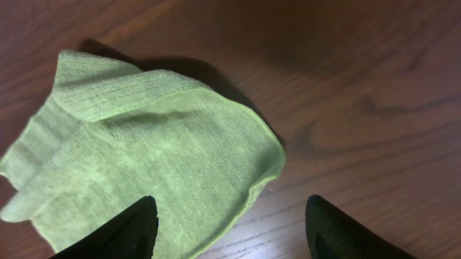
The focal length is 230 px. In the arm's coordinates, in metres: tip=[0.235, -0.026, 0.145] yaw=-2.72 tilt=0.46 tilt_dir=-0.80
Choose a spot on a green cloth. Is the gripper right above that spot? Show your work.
Green cloth: pixel (133, 135)
Where the gripper would land: (253, 162)
Offset right in the image ≈ -0.126 m
Offset up in the image ≈ 0.028 m
Image right, in the arm's axes = (cos(yaw), sin(yaw)) = (cos(-2.72), sin(-2.72)) = (-0.912, -0.409)
Image up, in the arm's axes = (-sin(yaw), cos(yaw)) = (0.409, -0.912)
Move = offset right × image right + offset up × image up = -0.126 × (-0.912, -0.409) + 0.028 × (0.409, -0.912) = (0.126, 0.026) m
Goal = tip + move = (0.235, -0.026) + (0.126, 0.026) = (0.361, 0.000) m
Length of the move = √(0.126² + 0.026²) = 0.129 m
Lined up (within 0.02 m)? 0.129 ≥ 0.02, so no
